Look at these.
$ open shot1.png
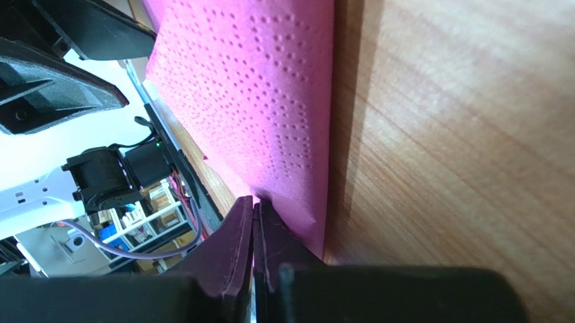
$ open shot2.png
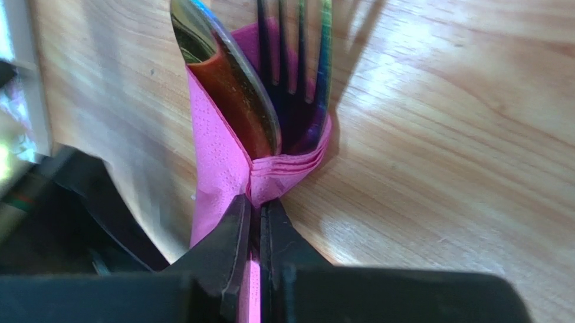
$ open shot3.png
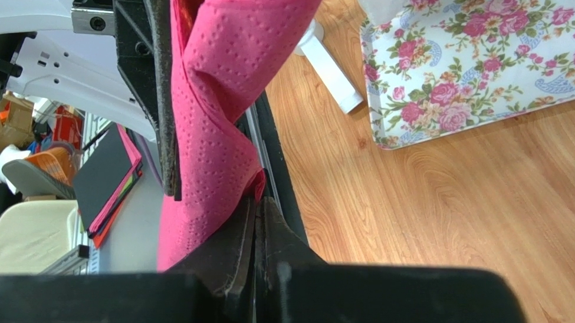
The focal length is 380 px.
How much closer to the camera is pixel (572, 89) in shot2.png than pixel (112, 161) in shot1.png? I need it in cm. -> 45.1 cm.
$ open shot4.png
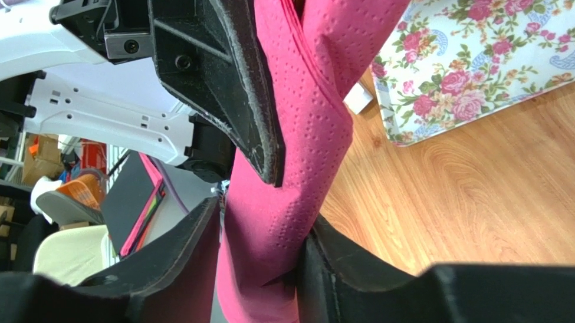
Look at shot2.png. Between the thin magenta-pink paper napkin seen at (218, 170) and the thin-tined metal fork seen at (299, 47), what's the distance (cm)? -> 6.1 cm.
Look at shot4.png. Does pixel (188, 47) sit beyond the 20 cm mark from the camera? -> No.
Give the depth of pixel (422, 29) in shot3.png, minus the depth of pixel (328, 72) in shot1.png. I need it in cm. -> 43.1 cm.
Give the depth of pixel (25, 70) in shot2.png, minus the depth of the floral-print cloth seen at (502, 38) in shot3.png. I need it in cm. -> -20.1 cm.
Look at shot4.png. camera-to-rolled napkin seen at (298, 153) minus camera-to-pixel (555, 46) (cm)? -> -29.1 cm.
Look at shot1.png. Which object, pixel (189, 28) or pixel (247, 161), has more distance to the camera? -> Pixel (247, 161).
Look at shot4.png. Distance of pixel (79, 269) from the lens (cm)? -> 139.4 cm.
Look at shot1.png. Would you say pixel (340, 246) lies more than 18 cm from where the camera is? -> No.
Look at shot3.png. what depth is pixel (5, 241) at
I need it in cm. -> 129.1 cm.
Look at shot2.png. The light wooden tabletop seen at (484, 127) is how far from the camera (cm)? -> 9.2 cm.
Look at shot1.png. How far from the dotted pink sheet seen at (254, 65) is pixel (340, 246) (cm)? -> 6.1 cm.
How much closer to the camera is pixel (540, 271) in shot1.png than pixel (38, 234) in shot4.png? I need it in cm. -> 309.6 cm.
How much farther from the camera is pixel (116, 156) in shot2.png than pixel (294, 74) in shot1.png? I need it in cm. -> 15.5 cm.
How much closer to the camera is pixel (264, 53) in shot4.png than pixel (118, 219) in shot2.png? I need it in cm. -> 7.8 cm.
